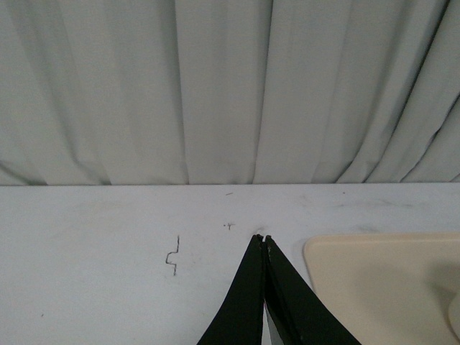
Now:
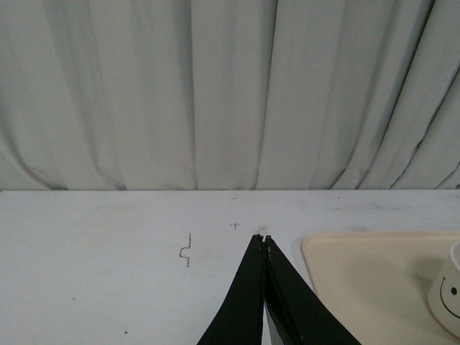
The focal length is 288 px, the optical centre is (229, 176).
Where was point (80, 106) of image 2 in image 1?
[50, 92]
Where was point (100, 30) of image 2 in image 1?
[65, 0]
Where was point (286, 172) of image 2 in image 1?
[286, 165]
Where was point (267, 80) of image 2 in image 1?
[265, 61]
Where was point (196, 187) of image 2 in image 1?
[187, 182]
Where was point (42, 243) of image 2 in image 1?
[13, 247]
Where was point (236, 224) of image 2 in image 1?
[230, 224]
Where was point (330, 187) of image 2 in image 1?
[336, 181]
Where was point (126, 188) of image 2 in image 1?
[110, 183]
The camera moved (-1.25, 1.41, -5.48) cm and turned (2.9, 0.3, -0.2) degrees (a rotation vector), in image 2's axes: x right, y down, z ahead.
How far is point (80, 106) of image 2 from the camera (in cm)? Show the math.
In image 1: (50, 92)
Lens distortion: small
Corrected for the turn = (50, 92) rotated by (-2.9, -0.3, 0.2) degrees = (51, 107)
Disparity in x = 51 - 80 = -29 px
Pixels from centre = 51 - 229 = -178 px
Depth = (focal length * move right - pixels from centre * move ahead) / disparity = (288 * (-1.25) - (-178) * (-5.48)) / (-29) = (-360 - 975.44) / (-29) = -1335.44 / (-29) = 46.0 cm
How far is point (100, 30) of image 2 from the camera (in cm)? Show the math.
In image 1: (65, 0)
Lens distortion: small
Corrected for the turn = (65, 0) rotated by (-2.9, -0.3, 0.2) degrees = (68, 18)
Disparity in x = 68 - 100 = -32 px
Pixels from centre = 68 - 229 = -161 px
Depth = (focal length * move right - pixels from centre * move ahead) / disparity = (288 * (-1.25) - (-161) * (-5.48)) / (-32) = (-360 - 882.28) / (-32) = -1242.28 / (-32) = 38.8 cm
